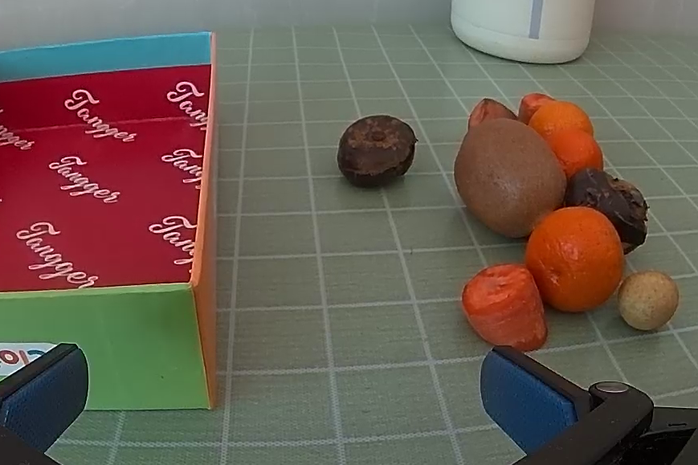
If the arm is centered on the brown kiwi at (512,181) and needs to be centered on the dark wrinkled fruit at (377,148), does it move left or right in the camera view? left
Were the wrist camera rolled upside down about its lens axis, would the brown kiwi show up to the left or right of the dark wrinkled fruit at (377,148)? left
For a loop over y counting down from height-1 in top-left-origin pixel coordinates, which is reached first, the dark wrinkled fruit at (377,148) or the orange fruit at (574,258)? the orange fruit
